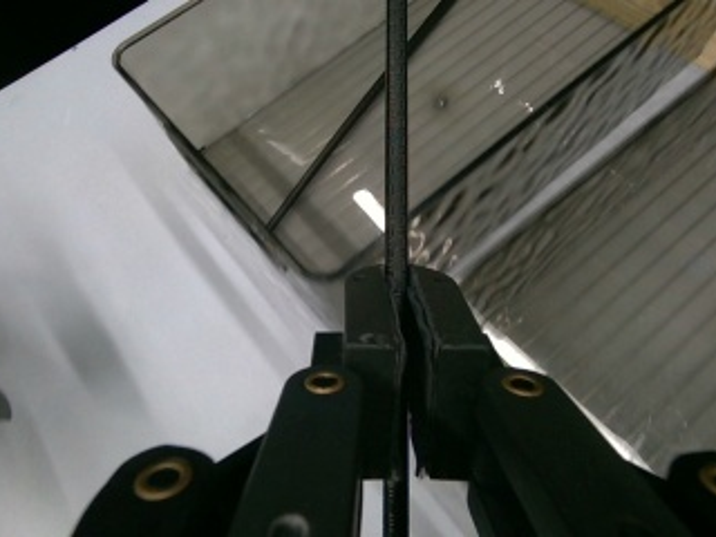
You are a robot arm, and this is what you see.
Weighing pixel [419, 25] against pixel [16, 276] for camera distance, the nearer is pixel [16, 276].
Relative to the camera, pixel [611, 222] sits at a depth of 23.0cm.
From the viewpoint of this photo, pixel [663, 186] is 23.5cm away.
Taking pixel [520, 419] as the reference, pixel [68, 327] is farther away by 18.1cm.
From the lens, pixel [276, 180] is about 26.4cm away.
Between pixel [419, 25] and pixel [16, 276], the distance is 27.5cm.
